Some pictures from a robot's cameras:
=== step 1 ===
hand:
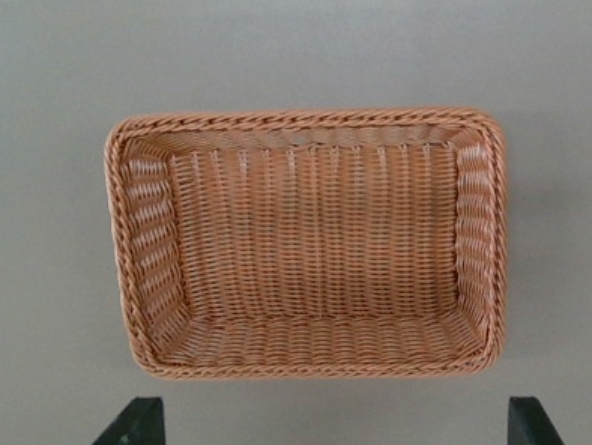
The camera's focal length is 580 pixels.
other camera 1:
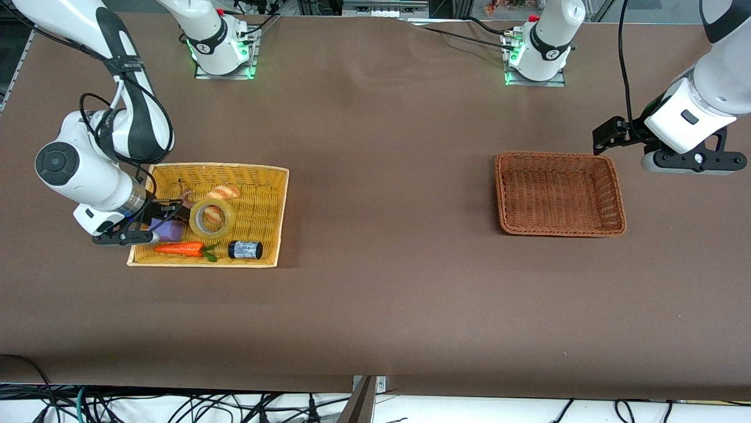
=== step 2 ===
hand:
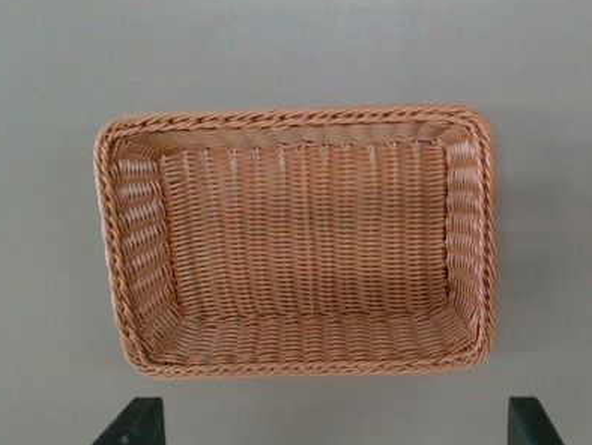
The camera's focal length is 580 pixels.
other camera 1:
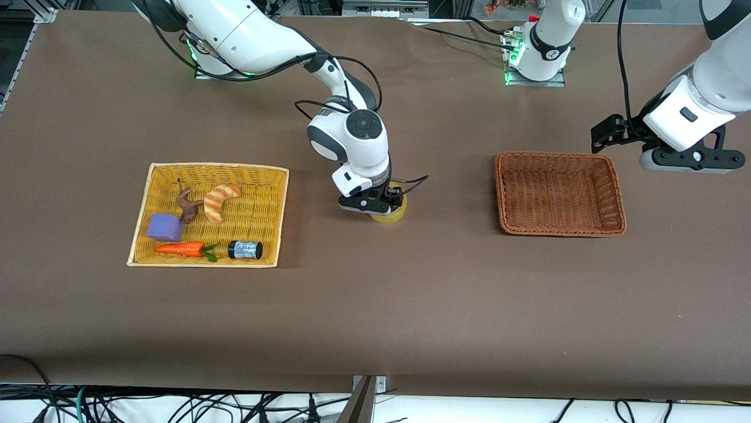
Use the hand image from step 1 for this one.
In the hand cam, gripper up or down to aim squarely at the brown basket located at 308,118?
It has to go up to point at the brown basket located at 308,118.
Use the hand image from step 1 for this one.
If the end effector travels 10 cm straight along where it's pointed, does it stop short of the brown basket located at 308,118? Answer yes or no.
Yes
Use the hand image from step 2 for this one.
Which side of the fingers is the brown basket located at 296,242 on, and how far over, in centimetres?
Maybe 6.5 cm to the left.
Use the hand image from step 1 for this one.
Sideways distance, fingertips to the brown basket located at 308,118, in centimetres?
It comes to 4.4 cm to the left.
